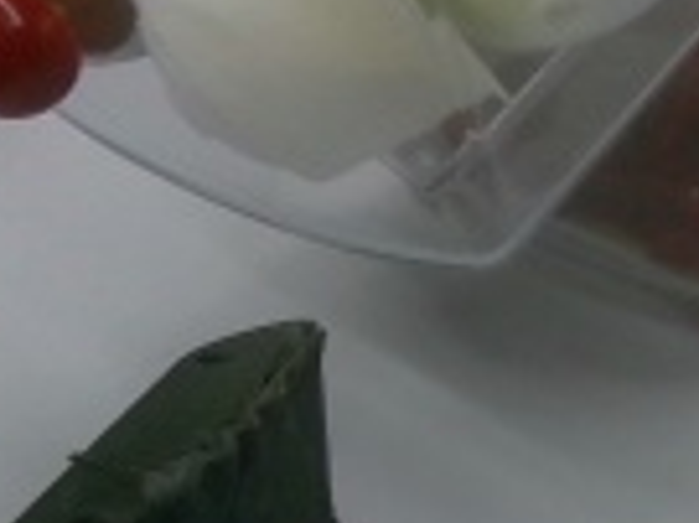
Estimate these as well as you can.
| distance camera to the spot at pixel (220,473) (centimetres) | 7.8 |
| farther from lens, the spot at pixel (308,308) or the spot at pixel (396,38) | spot at pixel (308,308) |
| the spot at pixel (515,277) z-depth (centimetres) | 27.7 |
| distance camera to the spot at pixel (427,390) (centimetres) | 25.2 |
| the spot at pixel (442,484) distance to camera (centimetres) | 23.0 |
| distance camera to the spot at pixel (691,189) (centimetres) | 21.7 |
